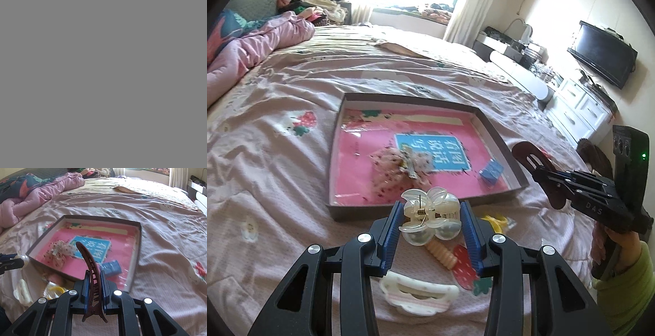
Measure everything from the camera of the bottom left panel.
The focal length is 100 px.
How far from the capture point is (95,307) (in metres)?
0.091

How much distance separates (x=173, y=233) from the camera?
28.9cm

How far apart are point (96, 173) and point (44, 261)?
6.997 ft

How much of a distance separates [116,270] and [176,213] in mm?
477

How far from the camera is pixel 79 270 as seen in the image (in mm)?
232

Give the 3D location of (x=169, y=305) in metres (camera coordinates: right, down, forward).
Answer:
(0.138, 0.111, 0.150)

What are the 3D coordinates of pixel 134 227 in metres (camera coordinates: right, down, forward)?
(0.103, -0.078, 0.306)

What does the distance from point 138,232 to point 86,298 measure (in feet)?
0.888

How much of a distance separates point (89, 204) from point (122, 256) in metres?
0.378

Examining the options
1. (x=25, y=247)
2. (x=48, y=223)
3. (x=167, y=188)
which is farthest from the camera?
(x=167, y=188)

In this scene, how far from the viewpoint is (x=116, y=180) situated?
3.710ft

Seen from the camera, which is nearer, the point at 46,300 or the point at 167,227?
the point at 46,300

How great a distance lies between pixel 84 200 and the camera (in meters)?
0.545

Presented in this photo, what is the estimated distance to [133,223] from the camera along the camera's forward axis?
0.993 ft

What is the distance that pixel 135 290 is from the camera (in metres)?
0.193

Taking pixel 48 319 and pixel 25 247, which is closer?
pixel 48 319

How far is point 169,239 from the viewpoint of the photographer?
10.78 inches

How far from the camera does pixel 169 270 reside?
201 mm

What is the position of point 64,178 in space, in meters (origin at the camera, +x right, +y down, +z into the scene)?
(-0.412, -0.813, 0.821)

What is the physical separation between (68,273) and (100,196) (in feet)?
1.687

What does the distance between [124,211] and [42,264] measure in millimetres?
376

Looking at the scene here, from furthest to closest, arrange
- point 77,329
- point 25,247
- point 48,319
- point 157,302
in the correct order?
point 25,247 → point 157,302 → point 77,329 → point 48,319

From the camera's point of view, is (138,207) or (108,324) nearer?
(108,324)
